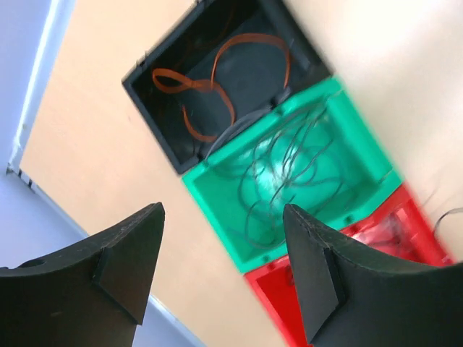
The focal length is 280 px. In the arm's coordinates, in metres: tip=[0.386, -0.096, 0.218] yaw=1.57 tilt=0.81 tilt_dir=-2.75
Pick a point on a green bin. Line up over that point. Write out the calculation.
Green bin: pixel (289, 174)
Spot straight below the gripper: (291, 167)
Gap right in the picture ≈ -0.002 m
Gap up in the picture ≈ -0.008 m
Picture right, in the arm's axes = (cos(yaw), sin(yaw)) = (cos(1.57), sin(1.57)) = (0.001, 1.000)
Picture up, in the arm's axes = (-sin(yaw), cos(yaw)) = (-1.000, 0.001)
Move = gap right · picture right + gap up · picture up = -0.002 · (0.001, 1.000) + (-0.008) · (-1.000, 0.001) = (0.008, -0.002) m
New position = tip + move = (0.386, -0.096) + (0.008, -0.002) = (0.394, -0.098) m
Distance to move = √(0.008² + (-0.002)²) = 0.008 m
Lined up to begin with (within 0.02 m)? 0.008 < 0.02, so yes
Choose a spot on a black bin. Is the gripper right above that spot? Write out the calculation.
Black bin: pixel (218, 80)
Spot straight below the gripper: (291, 167)
Gap right in the picture ≈ -0.089 m
Gap up in the picture ≈ 0.103 m
Picture right, in the arm's axes = (cos(yaw), sin(yaw)) = (cos(1.57), sin(1.57)) = (0.001, 1.000)
Picture up, in the arm's axes = (-sin(yaw), cos(yaw)) = (-1.000, 0.001)
Move = gap right · picture right + gap up · picture up = -0.089 · (0.001, 1.000) + 0.103 · (-1.000, 0.001) = (-0.103, -0.089) m
New position = tip + move = (0.386, -0.096) + (-0.103, -0.089) = (0.283, -0.185) m
Distance to move = √((-0.103)² + (-0.089)²) = 0.136 m
Lined up (within 0.02 m)? 0.136 ≥ 0.02, so no
